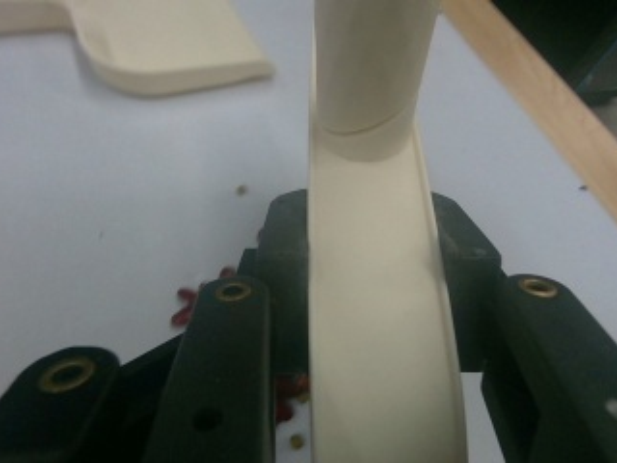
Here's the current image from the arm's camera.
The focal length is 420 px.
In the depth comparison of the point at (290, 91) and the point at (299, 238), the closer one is the point at (299, 238).
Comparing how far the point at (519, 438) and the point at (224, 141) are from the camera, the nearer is the point at (519, 438).
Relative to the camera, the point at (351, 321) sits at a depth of 7.6 centimetres.
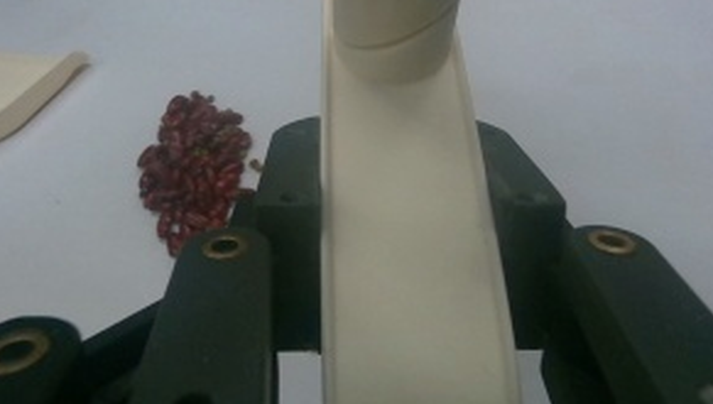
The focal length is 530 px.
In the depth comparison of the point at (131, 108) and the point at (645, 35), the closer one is the point at (645, 35).
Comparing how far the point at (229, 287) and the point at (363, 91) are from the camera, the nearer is the point at (229, 287).
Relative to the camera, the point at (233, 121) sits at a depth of 31.0 centimetres.
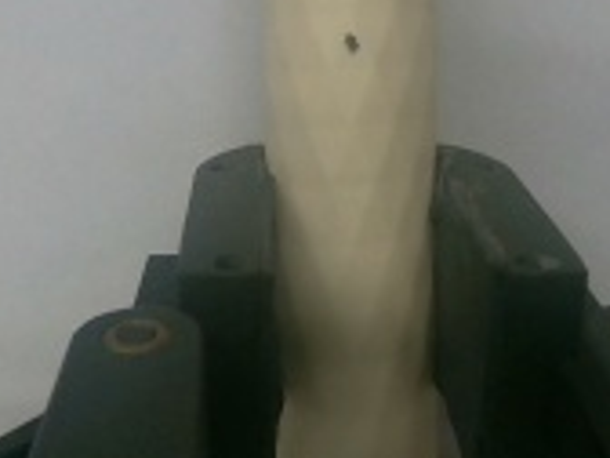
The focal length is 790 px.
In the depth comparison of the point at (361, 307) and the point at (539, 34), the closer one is the point at (361, 307).
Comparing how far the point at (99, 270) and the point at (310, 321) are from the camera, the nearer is the point at (310, 321).
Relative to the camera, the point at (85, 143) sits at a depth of 12.4 centimetres.
